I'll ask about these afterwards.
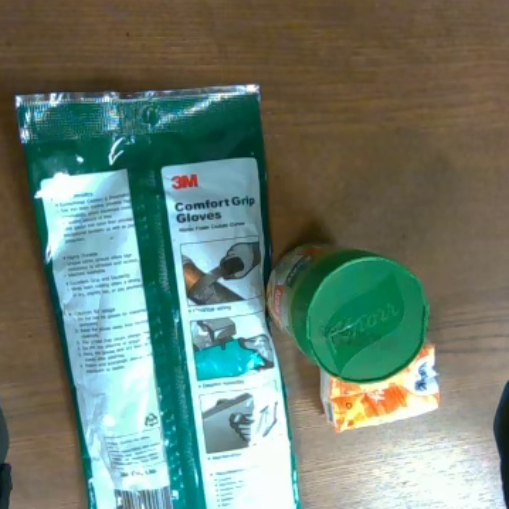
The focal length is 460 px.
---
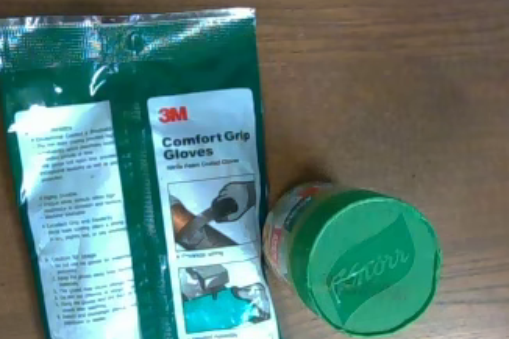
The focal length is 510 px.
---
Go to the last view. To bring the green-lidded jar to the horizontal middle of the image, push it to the left.
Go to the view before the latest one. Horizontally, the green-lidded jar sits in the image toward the right.
